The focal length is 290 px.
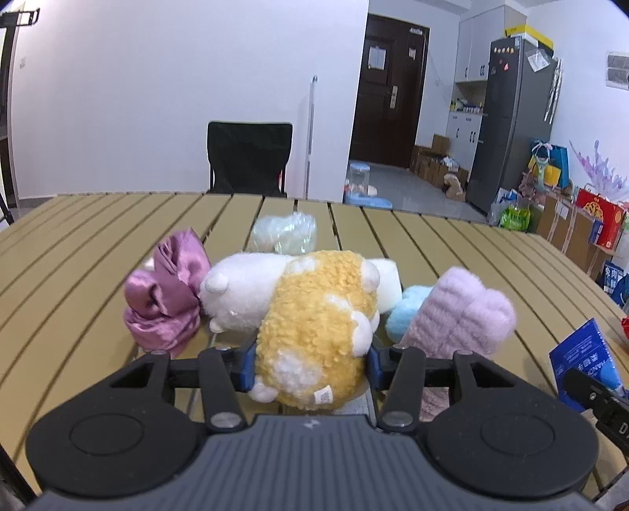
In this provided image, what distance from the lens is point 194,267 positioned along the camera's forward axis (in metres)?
0.216

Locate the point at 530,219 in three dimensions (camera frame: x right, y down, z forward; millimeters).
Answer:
(1801, -355, 1935)

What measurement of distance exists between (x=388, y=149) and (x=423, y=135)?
22.24 inches

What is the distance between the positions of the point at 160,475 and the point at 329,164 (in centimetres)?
170.1

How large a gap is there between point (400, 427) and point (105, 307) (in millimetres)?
270

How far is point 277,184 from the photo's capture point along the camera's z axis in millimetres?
1203

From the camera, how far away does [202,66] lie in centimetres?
130.4

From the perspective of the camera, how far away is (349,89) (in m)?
1.415

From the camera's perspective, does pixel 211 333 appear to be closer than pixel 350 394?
No

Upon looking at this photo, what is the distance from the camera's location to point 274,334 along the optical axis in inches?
4.70

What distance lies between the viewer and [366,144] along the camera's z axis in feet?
12.063

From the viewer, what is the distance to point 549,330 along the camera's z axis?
25.1 cm

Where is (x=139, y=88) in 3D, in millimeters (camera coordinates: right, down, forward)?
(-1061, -1059, 1319)

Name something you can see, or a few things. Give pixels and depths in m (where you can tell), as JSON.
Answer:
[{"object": "yellow plush toy", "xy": [318, 326], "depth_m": 0.116}, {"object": "light blue plush toy", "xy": [405, 314]}, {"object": "white plush toy", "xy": [243, 293], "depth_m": 0.163}, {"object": "clear plastic bag", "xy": [285, 234]}, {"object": "purple satin cloth", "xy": [165, 298], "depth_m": 0.179}, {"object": "black chair", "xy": [249, 157], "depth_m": 1.140}]

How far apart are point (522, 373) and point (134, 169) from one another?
6.700 feet

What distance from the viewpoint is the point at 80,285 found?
23.9cm

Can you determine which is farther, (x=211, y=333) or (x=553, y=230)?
(x=553, y=230)
